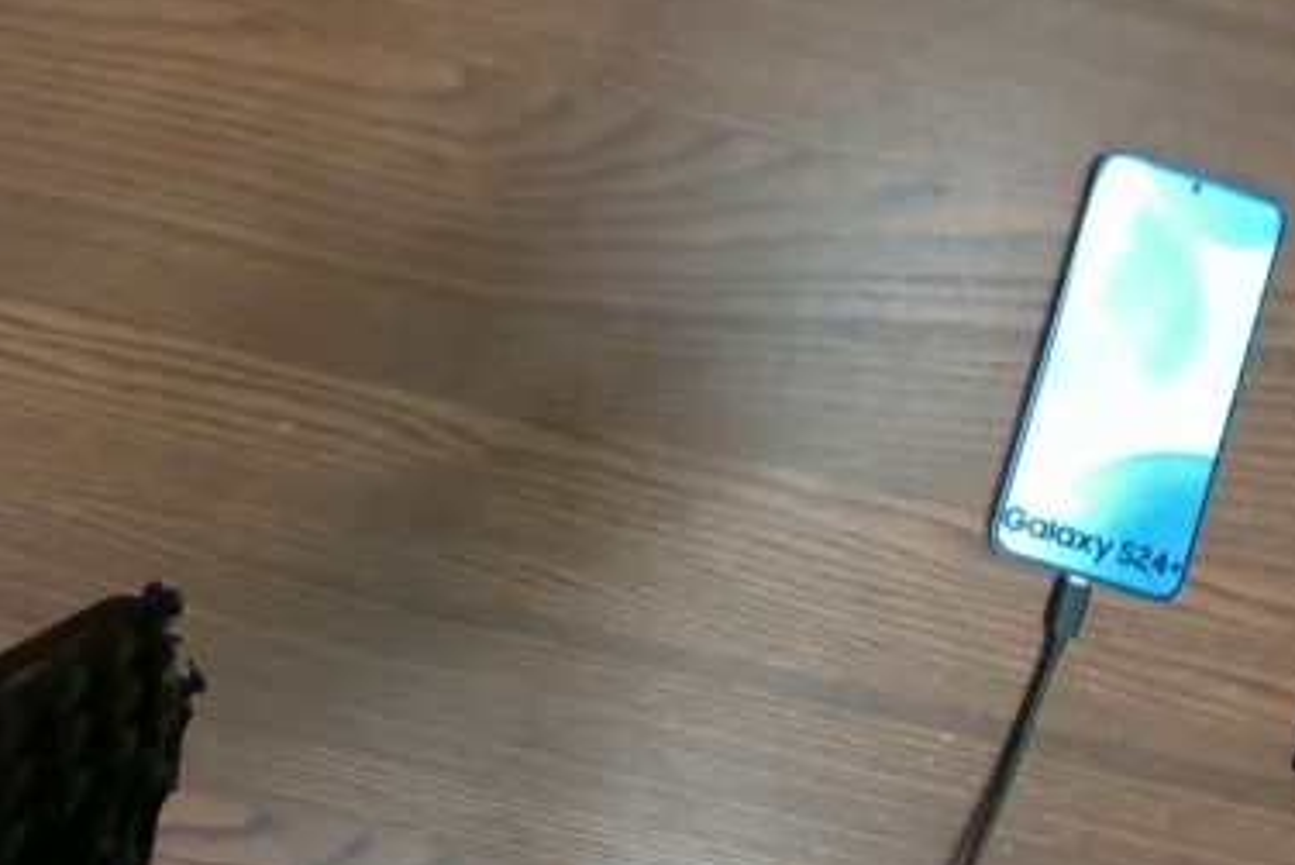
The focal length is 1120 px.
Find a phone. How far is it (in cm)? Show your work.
Pixel: (1176, 242)
Edge pixels: (1080, 577), (1195, 173)
Span in pixels = sqrt((1195 - 1080)^2 + (577 - 173)^2) = 420 px
Physical span: about 15.8 cm
Depth = focal length * physical span / span in pixels = 1120 * 15.8 / 420 = 42.1 cm
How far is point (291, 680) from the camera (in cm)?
41.1
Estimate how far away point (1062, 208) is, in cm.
42.9
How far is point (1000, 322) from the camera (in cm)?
42.7
